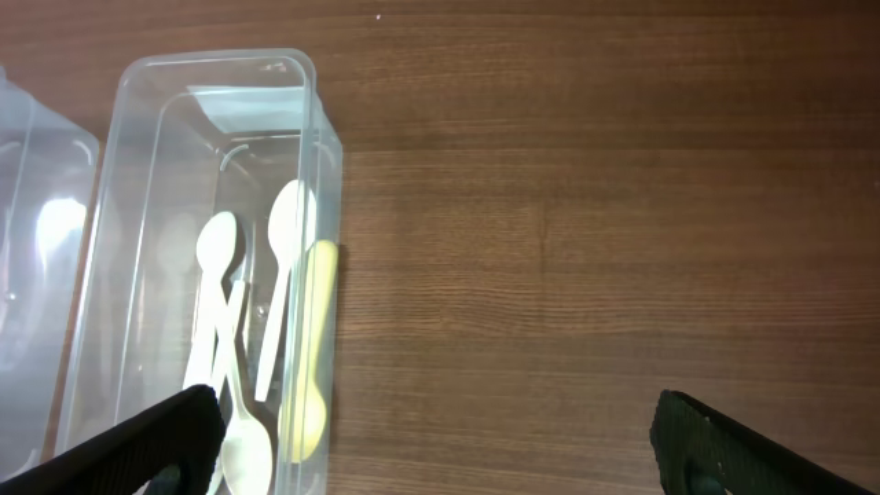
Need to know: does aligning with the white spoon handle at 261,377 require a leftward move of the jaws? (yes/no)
yes
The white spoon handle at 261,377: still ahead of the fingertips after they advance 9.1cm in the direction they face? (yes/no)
yes
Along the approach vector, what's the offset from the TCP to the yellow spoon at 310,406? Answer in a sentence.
Counting only the direction the gripper points, the yellow spoon at 310,406 is ahead of the jaw tips by 16.8cm.
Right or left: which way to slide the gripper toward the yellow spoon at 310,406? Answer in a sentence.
Aligning the TCP with the yellow spoon at 310,406 requires a shift to the left.
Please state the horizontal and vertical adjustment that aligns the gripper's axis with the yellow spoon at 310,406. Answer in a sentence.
The in-plane displacement from the gripper axis to the yellow spoon at 310,406 amounts to 9.1cm left and 16.4cm down.
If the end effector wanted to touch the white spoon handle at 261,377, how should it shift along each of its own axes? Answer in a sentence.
The fingertips will meet the white spoon handle at 261,377 after a gripper-frame move of 13.2cm left, 15.8cm down and 19.1cm forward.
